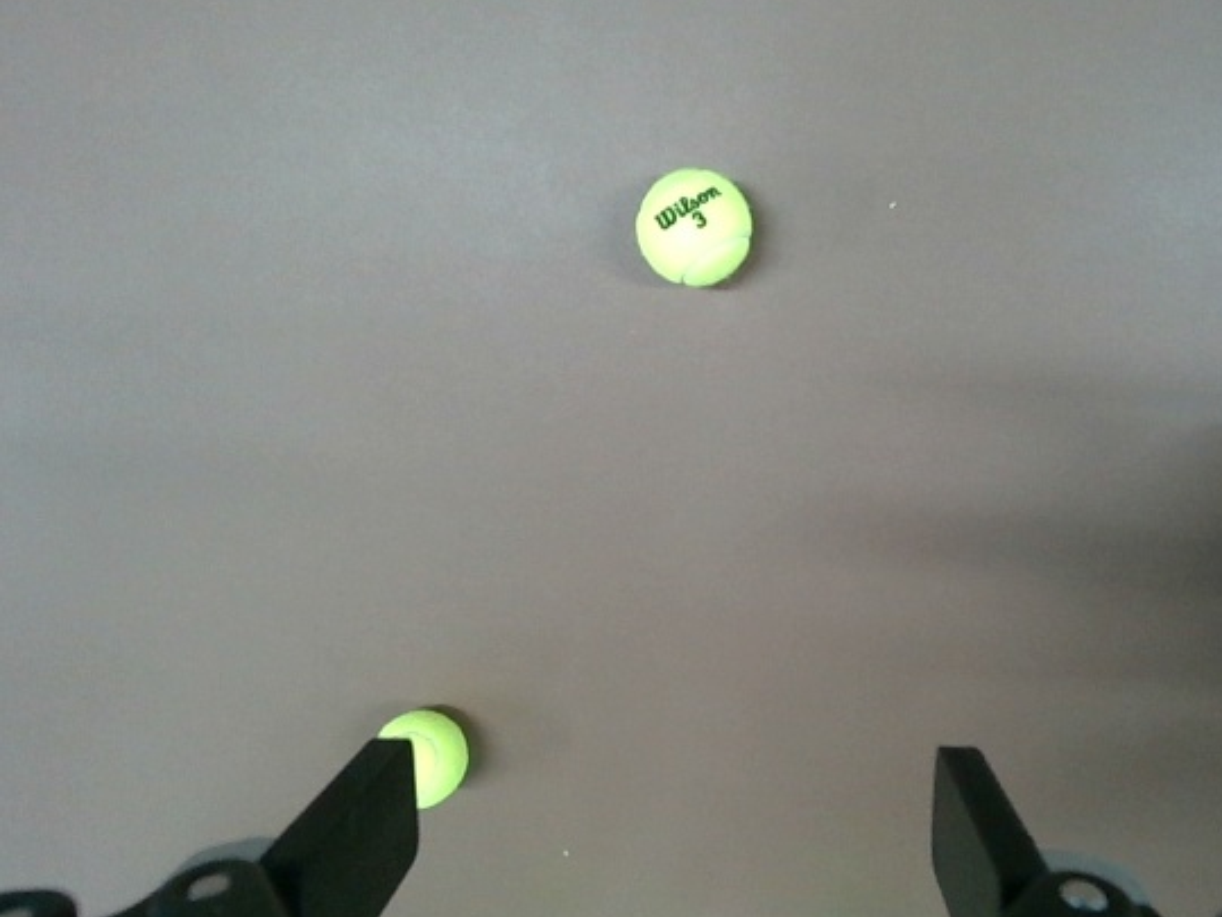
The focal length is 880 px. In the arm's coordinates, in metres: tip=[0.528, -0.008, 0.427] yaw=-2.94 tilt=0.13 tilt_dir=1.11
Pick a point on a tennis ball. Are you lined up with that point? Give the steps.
Tennis ball: at (691, 223)
Going straight down, the gripper lands at: (767, 436)
Offset right in the picture ≈ -0.040 m
Offset up in the picture ≈ 0.134 m
Picture right, in the arm's axes = (cos(yaw), sin(yaw)) = (cos(-2.94), sin(-2.94)) = (-0.980, -0.200)
Picture up, in the arm's axes = (-sin(yaw), cos(yaw)) = (0.200, -0.980)
Move = offset right × picture right + offset up × picture up = -0.040 × (-0.980, -0.200) + 0.134 × (0.200, -0.980) = (0.066, -0.123) m
Target = tip + move = (0.528, -0.008) + (0.066, -0.123) = (0.594, -0.131) m
Length of the move = √(0.066² + (-0.123)²) = 0.140 m
Lined up (within 0.02 m)? 0.140 ≥ 0.02, so no
